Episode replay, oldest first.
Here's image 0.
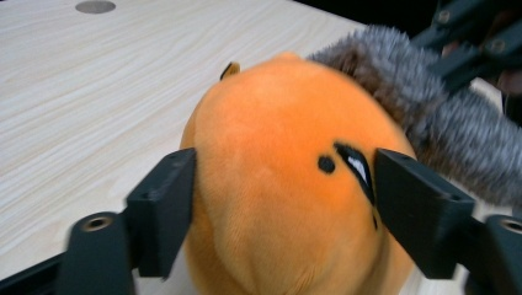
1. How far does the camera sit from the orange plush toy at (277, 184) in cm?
7.5 centimeters from the camera.
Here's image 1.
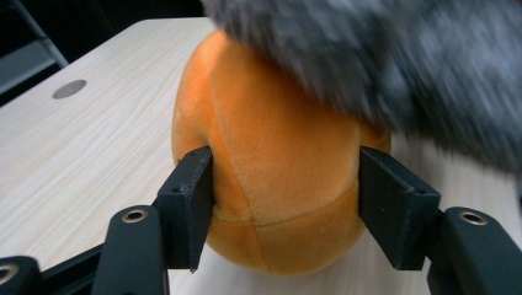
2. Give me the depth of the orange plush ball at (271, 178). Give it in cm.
Approximately 8.3 centimeters.
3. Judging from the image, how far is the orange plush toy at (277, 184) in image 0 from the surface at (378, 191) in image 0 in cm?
My estimate is 3.5 centimeters.
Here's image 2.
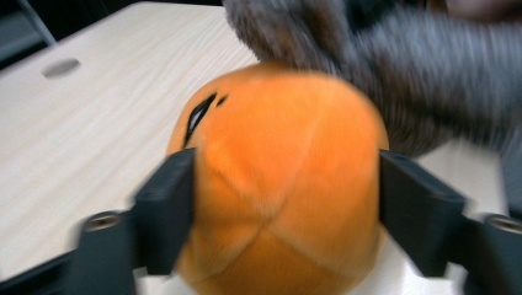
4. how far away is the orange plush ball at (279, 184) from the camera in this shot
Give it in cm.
The depth is 7.6 centimeters.
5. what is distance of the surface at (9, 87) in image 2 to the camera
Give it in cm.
It's roughly 35.8 centimeters from the lens.
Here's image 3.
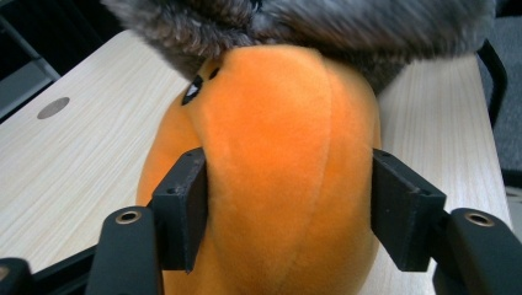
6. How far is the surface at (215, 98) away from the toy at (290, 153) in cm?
Around 3.1 centimeters.
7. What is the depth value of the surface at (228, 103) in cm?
Looks like 8.5 centimeters.
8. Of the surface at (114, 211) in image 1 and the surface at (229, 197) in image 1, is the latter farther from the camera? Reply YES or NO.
NO
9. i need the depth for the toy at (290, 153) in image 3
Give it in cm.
It's roughly 7.6 centimeters from the lens.
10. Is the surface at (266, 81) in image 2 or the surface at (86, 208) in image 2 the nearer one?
The surface at (266, 81) in image 2, I think.
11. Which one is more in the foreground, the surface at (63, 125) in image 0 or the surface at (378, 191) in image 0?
The surface at (378, 191) in image 0, by the look of it.
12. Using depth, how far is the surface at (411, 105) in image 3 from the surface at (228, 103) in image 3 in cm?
18.6 centimeters or so.
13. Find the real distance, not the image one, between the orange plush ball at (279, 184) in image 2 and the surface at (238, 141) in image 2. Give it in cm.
About 1.8 centimeters.
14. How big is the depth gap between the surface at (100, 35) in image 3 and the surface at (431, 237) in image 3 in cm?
My estimate is 133.2 centimeters.
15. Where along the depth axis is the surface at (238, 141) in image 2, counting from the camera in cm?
8.1 centimeters.
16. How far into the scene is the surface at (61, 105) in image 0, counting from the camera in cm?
About 22.9 centimeters.
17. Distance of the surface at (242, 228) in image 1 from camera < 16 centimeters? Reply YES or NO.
YES
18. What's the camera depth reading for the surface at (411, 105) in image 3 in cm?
About 21.4 centimeters from the camera.
